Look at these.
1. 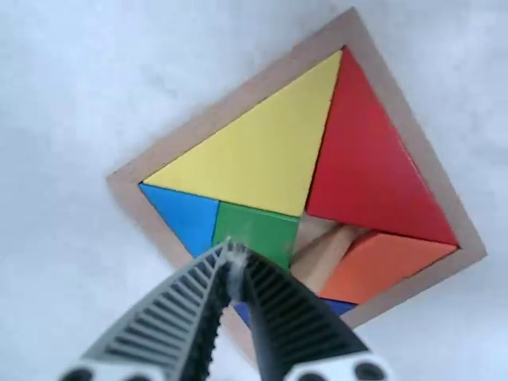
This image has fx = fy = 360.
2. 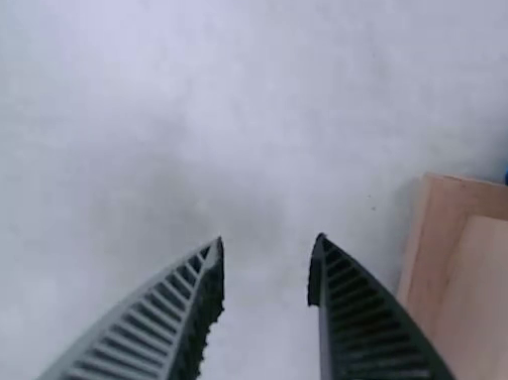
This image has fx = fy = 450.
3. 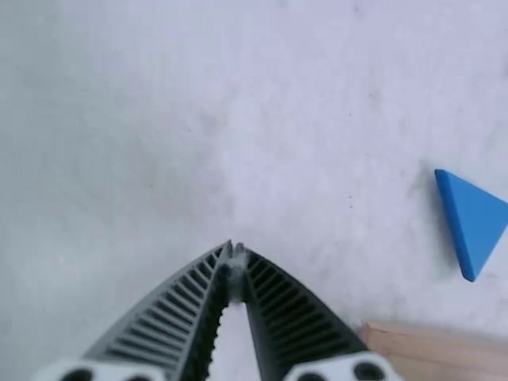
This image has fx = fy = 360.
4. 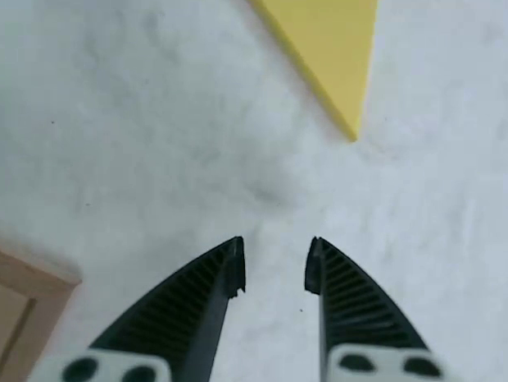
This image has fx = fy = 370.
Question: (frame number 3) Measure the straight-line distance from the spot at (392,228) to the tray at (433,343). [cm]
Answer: 5.2

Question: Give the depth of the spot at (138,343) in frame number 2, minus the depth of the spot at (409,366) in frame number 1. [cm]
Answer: -9.4

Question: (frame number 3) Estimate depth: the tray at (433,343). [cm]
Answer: 15.2

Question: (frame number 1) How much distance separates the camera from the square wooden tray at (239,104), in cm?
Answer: 14.6

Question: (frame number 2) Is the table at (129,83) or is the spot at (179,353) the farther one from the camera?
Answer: table at (129,83)

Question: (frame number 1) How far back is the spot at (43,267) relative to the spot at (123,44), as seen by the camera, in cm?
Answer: 2.4

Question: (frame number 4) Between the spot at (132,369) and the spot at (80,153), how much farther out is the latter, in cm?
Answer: 6.3

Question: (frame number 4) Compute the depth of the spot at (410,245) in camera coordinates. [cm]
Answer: 15.2

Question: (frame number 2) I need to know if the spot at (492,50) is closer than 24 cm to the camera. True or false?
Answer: true

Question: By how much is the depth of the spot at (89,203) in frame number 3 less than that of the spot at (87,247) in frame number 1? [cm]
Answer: 2.3

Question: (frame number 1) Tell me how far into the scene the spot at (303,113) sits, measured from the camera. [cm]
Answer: 14.5

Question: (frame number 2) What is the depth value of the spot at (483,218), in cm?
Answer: 13.6

